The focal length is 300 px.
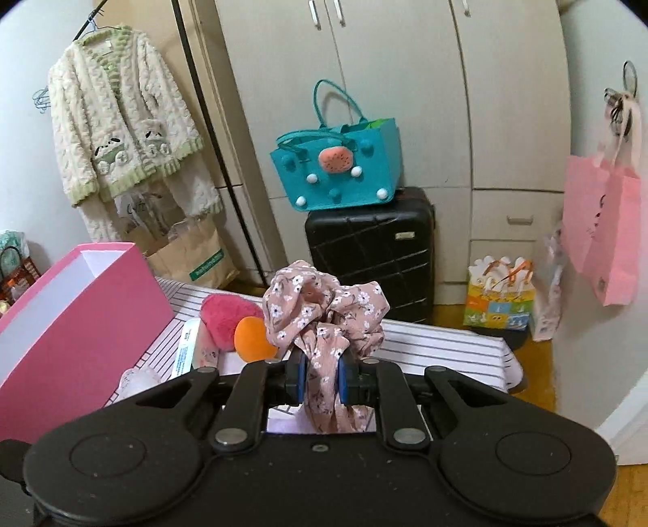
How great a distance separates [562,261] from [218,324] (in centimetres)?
92.0

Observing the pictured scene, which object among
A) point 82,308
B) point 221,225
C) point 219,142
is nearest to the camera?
point 82,308

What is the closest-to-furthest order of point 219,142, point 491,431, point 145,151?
point 491,431, point 145,151, point 219,142

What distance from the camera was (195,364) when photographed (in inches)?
9.00

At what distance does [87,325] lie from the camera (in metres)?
0.229

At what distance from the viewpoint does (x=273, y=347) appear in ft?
0.825

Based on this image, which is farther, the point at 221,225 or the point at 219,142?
the point at 221,225

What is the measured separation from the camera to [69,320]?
0.210 metres

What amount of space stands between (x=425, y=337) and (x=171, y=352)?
25.5 cm

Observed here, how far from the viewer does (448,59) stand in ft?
1.920

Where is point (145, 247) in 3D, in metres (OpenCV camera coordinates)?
(-0.858, -0.172, 1.310)

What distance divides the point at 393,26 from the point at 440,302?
966mm

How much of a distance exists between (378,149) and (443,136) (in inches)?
9.73

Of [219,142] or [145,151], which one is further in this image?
[219,142]

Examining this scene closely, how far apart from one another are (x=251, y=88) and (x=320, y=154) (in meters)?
0.390

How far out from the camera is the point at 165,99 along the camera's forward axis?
2.700 ft

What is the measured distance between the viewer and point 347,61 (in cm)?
67.1

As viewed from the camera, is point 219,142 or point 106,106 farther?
point 219,142

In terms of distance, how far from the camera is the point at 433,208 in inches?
32.79

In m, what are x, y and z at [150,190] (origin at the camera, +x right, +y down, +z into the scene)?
(-0.790, -0.427, 1.206)

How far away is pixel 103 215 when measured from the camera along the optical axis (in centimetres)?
81.2

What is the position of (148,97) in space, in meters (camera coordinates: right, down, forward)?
(-0.604, -0.654, 0.796)

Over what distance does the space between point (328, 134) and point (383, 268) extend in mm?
379
